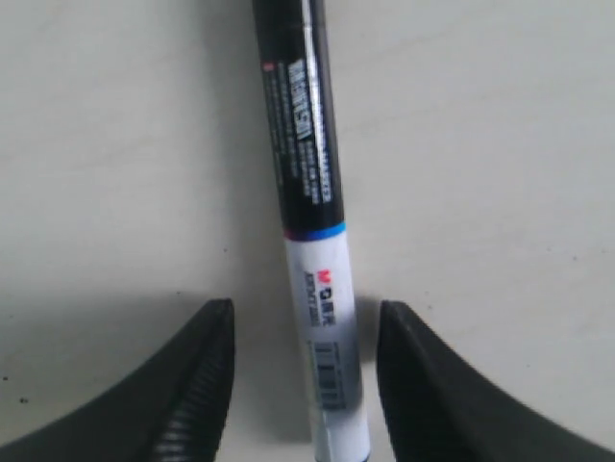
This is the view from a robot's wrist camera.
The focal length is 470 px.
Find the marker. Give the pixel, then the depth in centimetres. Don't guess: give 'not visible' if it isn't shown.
column 313, row 211, 10 centimetres
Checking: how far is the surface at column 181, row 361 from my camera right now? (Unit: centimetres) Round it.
around 9 centimetres
